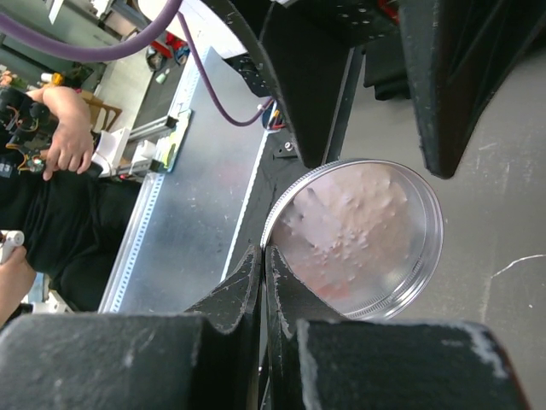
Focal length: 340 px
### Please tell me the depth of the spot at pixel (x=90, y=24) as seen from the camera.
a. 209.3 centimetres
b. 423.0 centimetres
b. 423.0 centimetres

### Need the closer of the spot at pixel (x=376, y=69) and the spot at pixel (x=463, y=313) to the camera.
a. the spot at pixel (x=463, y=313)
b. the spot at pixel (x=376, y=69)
a. the spot at pixel (x=463, y=313)

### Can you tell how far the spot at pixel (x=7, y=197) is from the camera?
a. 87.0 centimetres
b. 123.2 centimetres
a. 87.0 centimetres

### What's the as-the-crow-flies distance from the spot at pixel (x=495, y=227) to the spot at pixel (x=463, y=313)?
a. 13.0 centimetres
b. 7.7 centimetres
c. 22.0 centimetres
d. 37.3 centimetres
b. 7.7 centimetres

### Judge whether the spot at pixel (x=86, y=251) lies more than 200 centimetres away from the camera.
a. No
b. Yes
a. No

